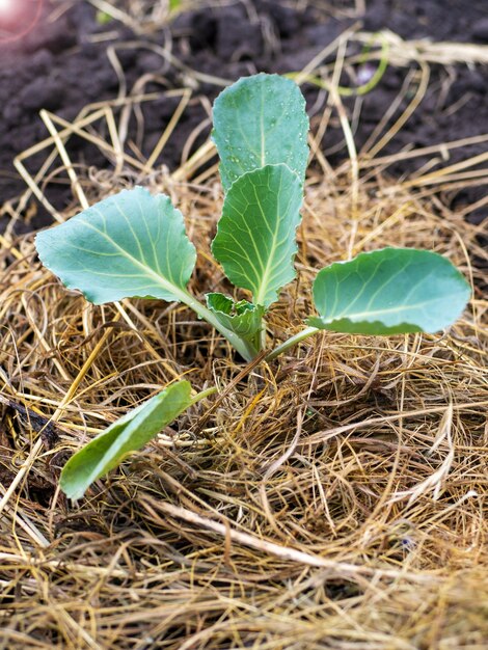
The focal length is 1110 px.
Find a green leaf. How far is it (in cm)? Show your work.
Location: (390, 294)
Opposite edges: (314, 298), (469, 288)
Apparent size = sqrt((469 - 314)**2 + (298 - 288)**2) = 155 px
Real size ~ 6.5 cm
Depth = focal length * real size / apparent size = 1110 * 6.5 / 155 = 46.5 cm
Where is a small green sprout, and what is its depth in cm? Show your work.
Location: (248, 245)
Opposite edges: (39, 233), (460, 273)
Apparent size = sqrt((460 - 39)**2 + (273 - 233)**2) = 423 px
Real size ~ 19.4 cm
Depth = focal length * real size / apparent size = 1110 * 19.4 / 423 = 50.9 cm
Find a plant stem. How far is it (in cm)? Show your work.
Location: (218, 326)
Opposite edges: (174, 292), (253, 357)
Apparent size = sqrt((253 - 174)**2 + (357 - 292)**2) = 102 px
Real size ~ 4.8 cm
Depth = focal length * real size / apparent size = 1110 * 4.8 / 102 = 52.2 cm
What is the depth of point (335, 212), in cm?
64.9
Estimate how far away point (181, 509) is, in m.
0.474
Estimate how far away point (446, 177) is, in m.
0.683
